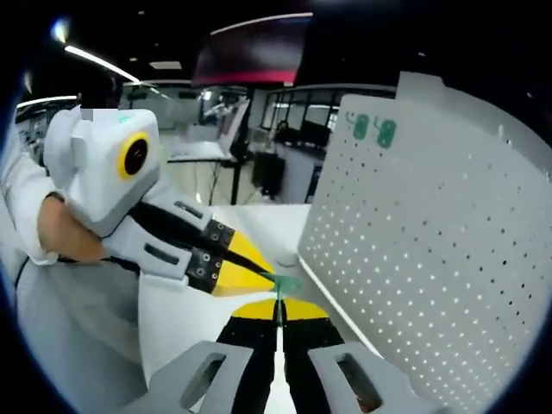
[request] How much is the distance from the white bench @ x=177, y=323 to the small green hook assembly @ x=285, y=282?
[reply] 21.4 cm
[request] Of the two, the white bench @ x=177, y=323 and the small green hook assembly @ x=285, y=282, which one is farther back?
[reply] the white bench
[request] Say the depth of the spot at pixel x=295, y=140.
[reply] 272.6 cm
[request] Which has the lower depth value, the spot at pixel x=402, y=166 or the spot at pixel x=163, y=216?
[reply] the spot at pixel x=163, y=216
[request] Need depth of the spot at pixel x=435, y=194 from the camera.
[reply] 16.2 cm
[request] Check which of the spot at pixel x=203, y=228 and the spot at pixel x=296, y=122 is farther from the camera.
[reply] the spot at pixel x=296, y=122
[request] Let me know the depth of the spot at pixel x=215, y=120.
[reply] 392.2 cm
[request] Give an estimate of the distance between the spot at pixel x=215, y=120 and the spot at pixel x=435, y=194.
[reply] 475.1 cm
